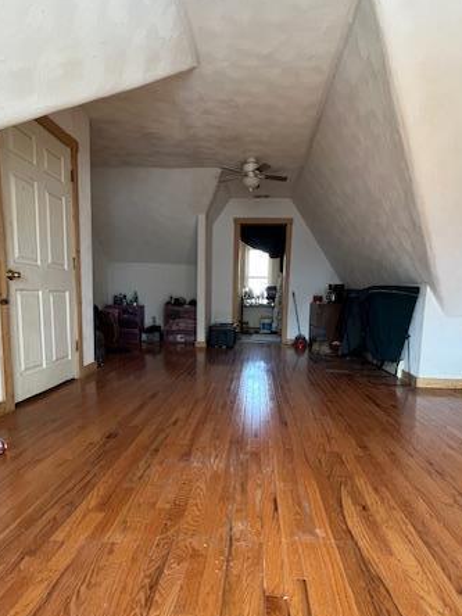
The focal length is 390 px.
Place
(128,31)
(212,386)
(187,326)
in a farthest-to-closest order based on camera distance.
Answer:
(187,326) → (212,386) → (128,31)

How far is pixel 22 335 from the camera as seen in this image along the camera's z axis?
104 inches

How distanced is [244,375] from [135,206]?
3111 mm

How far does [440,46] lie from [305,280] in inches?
168

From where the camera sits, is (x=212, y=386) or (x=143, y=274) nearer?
(x=212, y=386)

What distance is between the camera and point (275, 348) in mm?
5708

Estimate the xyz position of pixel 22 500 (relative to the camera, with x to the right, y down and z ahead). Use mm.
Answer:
(-795, 740, 1420)

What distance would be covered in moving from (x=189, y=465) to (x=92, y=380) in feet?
6.41

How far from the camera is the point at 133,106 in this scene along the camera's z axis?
11.4 feet

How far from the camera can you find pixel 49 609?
35.1 inches

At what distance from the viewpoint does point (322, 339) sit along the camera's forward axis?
18.4 feet

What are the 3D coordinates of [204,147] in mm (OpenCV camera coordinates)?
(-280, -1699, 4401)

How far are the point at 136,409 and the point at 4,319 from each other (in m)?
0.99

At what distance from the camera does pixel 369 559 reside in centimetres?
109

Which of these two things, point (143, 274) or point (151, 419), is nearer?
point (151, 419)

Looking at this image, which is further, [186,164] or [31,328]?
[186,164]

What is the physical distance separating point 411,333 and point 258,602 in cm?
321

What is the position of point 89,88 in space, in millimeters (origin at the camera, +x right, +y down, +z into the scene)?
(-697, -1070, 2054)

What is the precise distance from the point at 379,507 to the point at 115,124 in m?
3.84

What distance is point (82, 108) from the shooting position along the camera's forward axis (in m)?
3.50

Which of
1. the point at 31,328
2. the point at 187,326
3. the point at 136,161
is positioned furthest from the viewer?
the point at 187,326

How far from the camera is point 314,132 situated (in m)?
3.91

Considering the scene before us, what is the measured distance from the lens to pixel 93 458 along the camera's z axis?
5.85 ft
